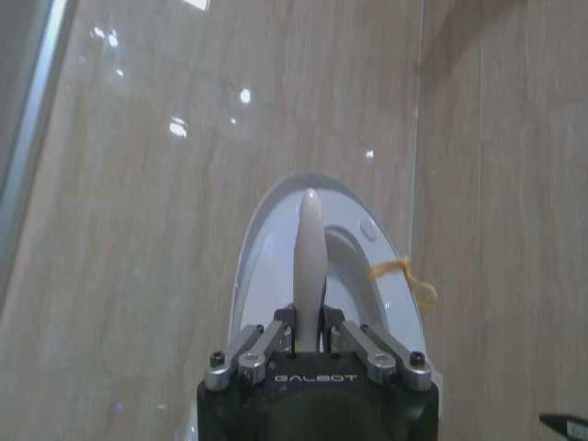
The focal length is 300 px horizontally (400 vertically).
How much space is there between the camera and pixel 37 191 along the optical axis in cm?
63.0

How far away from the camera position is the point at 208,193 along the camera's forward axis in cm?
78.7

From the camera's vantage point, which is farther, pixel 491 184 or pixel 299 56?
pixel 299 56

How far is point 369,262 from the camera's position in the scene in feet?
1.866

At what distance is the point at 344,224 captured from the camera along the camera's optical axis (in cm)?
57.9

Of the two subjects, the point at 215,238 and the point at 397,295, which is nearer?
the point at 397,295

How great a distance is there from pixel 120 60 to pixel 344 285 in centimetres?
68.0

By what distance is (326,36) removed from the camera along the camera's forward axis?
1.038m

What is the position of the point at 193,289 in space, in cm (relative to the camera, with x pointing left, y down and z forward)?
(25.1, 12.6, 73.7)

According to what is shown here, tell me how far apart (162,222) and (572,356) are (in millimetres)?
947

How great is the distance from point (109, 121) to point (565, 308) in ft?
3.577

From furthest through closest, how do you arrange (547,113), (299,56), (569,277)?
(299,56)
(547,113)
(569,277)

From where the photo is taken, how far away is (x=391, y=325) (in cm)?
54.0

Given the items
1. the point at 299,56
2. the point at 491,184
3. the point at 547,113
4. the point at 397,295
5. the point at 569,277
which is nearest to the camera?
the point at 397,295

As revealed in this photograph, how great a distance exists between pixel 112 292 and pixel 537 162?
1048mm

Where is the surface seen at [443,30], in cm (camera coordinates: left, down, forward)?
(-57.0, -55.0, 113.0)

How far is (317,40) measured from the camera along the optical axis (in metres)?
1.016

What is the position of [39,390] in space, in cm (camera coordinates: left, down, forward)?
(49.8, 24.7, 58.2)

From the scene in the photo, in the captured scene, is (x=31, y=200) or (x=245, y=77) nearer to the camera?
(x=31, y=200)

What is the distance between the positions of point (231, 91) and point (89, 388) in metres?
0.641

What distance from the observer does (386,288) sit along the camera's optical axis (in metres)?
0.561

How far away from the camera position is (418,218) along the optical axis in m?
1.081

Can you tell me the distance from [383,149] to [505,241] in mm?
445
